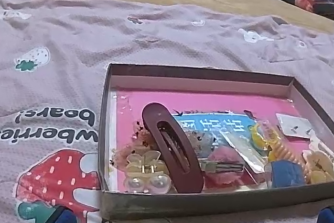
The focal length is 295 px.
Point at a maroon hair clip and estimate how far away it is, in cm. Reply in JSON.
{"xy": [172, 148], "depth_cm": 29.4}
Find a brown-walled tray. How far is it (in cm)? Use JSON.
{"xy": [234, 200], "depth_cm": 26.5}
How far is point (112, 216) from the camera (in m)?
0.247
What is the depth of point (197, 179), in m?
0.287
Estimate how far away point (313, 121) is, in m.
0.423
